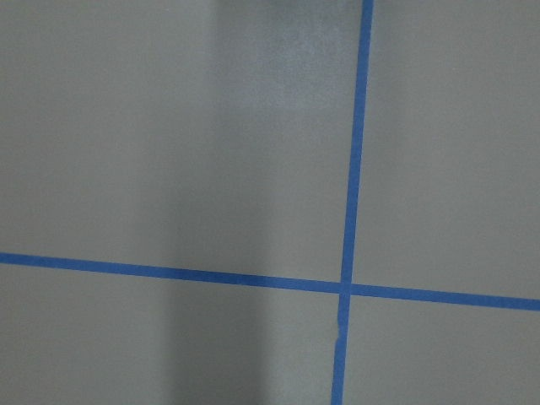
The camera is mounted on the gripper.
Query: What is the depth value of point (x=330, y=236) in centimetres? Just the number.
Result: 35.3
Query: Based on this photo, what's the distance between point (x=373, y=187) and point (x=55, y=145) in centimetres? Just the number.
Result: 30.1
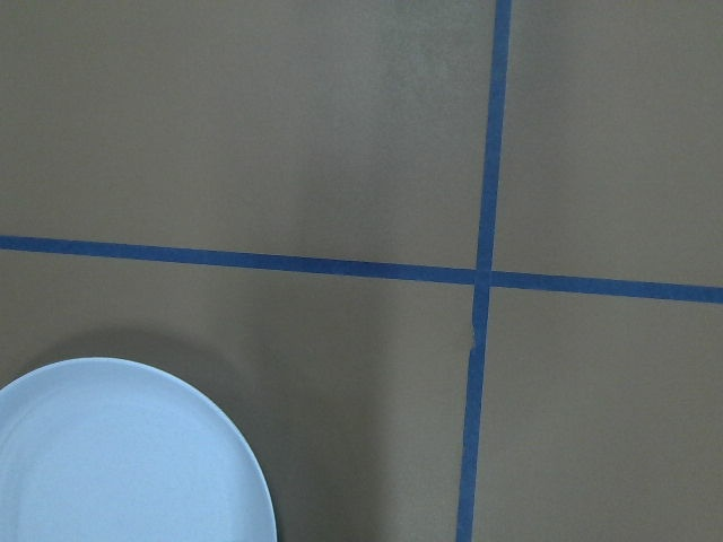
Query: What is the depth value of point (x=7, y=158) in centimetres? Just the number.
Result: 37.0
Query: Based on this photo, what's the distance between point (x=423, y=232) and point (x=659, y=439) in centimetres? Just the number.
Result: 19.5
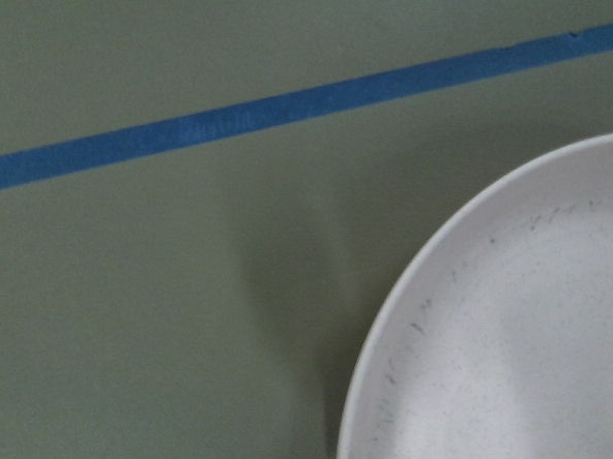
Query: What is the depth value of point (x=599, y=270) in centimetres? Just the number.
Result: 17.7
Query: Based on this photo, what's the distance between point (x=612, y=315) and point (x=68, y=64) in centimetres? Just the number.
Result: 20.7
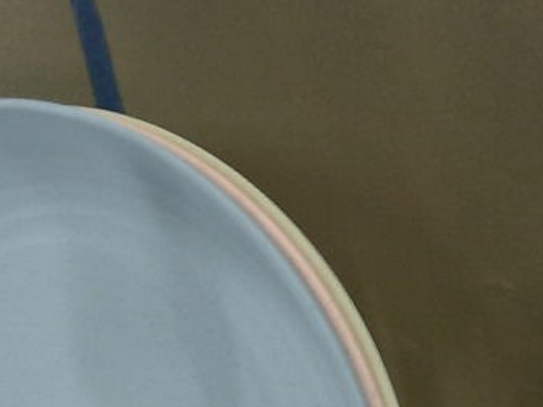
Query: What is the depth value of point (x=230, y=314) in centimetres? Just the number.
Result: 20.4
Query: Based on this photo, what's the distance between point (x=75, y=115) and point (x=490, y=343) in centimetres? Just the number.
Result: 12.7
